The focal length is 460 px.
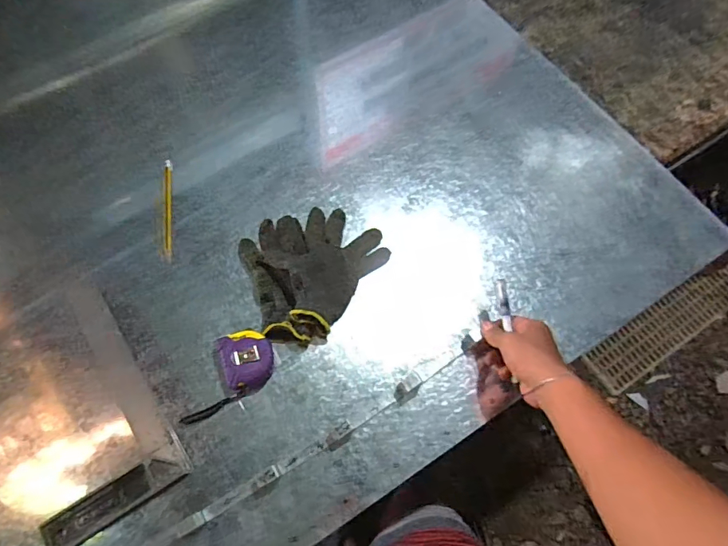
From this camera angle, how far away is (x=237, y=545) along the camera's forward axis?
1.704 ft

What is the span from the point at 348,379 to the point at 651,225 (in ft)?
1.61

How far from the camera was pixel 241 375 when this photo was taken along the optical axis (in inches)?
22.43

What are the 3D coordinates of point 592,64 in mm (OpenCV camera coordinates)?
(372, -340, 839)

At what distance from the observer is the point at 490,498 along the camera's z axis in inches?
50.19

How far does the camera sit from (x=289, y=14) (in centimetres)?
153.6

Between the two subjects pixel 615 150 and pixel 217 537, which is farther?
pixel 615 150

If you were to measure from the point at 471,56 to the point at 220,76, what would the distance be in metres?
0.43

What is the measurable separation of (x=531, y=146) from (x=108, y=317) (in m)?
0.68

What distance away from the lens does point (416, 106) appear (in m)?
0.79

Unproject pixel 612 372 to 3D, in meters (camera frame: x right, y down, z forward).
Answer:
(0.718, 0.299, 1.412)

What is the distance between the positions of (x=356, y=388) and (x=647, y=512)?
0.33 meters

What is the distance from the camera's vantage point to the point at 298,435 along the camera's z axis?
0.57 meters

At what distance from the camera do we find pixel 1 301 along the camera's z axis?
1546 mm

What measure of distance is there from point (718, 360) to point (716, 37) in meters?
1.02

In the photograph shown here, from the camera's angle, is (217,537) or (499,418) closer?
(217,537)

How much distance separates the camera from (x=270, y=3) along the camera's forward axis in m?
1.54

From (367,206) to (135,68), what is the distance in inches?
52.28

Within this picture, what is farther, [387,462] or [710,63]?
[710,63]

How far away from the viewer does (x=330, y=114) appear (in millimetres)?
778

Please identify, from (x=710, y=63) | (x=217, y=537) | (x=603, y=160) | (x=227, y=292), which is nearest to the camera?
(x=217, y=537)

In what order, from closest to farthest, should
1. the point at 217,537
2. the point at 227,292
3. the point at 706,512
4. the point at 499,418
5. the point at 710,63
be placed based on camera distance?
1. the point at 706,512
2. the point at 217,537
3. the point at 227,292
4. the point at 710,63
5. the point at 499,418

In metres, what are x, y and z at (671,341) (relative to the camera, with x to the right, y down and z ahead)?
(0.919, 0.216, 1.485)
